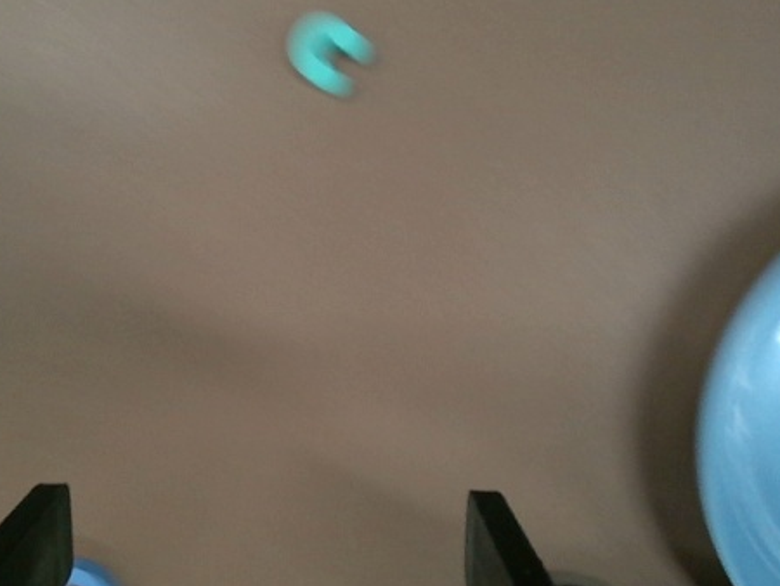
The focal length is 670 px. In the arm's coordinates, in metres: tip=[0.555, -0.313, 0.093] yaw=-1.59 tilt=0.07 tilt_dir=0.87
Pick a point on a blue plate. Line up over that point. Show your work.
Blue plate: pixel (779, 437)
Spot straight below the gripper: (298, 416)
Offset right in the image: about 0.177 m
Offset up in the image: about -0.008 m
Image right, in the arm's axes = (cos(yaw), sin(yaw)) = (cos(-1.59), sin(-1.59)) = (-0.019, -1.000)
Image up, in the arm's axes = (-sin(yaw), cos(yaw)) = (1.000, -0.019)
Move = offset right * image right + offset up * image up = 0.177 * (-0.019, -1.000) + (-0.008) * (1.000, -0.019) = (-0.011, -0.177) m
New position = tip + move = (0.555, -0.313) + (-0.011, -0.177) = (0.544, -0.490) m
Length of the move = sqrt((-0.011)^2 + (-0.177)^2) = 0.177 m
Lined up already (within 0.02 m)? 0.177 >= 0.02, so no
